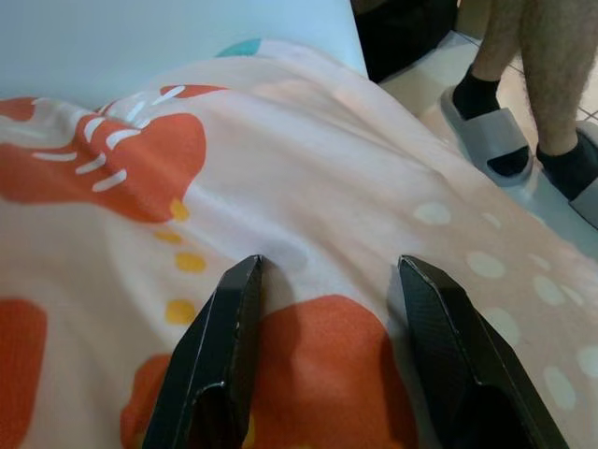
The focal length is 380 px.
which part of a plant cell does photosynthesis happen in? the chloroplasts
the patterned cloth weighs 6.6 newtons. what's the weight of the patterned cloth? 6.6 newtons
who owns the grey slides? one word unknown
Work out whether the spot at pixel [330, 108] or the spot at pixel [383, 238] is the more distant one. The spot at pixel [330, 108]
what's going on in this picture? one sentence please a black two-fingered gripper is held over a pale cloth with orange, yellow and white shapes, and someone's legs in black socks and grey slides are at the top right.
